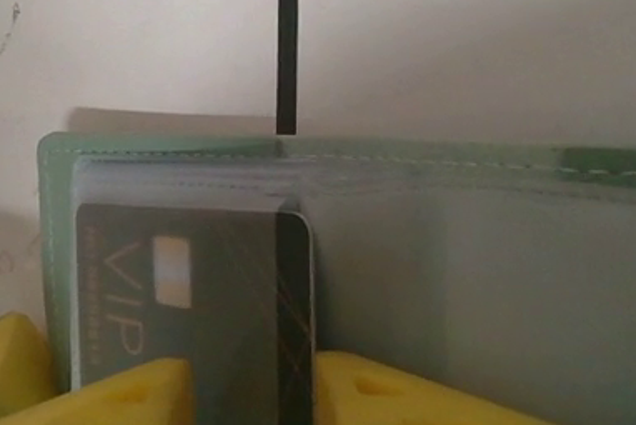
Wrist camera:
Centering the claw on the card holder at pixel <503, 275> means moving it 1.3 in right and 0.8 in up.
To point right at the black VIP card at pixel <200, 284>, I need to shift 0.3 in left and 0.0 in up.
The card holder at pixel <503, 275> is at a depth of 3.4 in.
